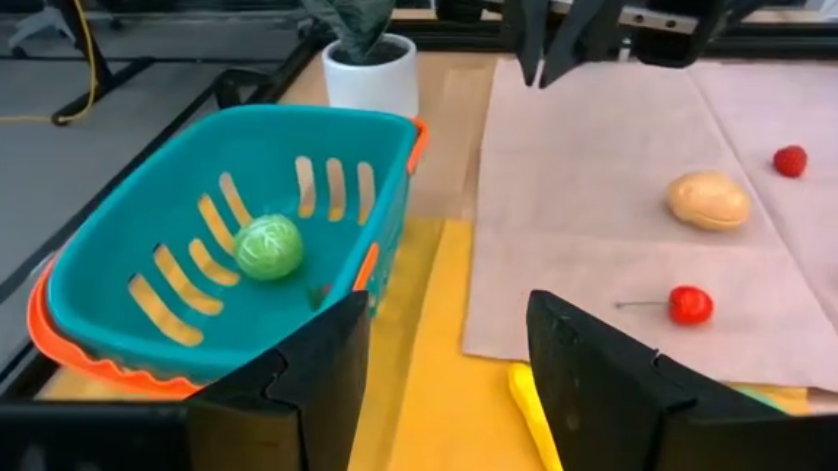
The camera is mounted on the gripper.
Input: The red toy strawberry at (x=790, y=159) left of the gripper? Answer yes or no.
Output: No.
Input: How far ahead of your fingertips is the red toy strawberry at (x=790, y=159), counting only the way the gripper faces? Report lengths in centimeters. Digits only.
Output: 30.0
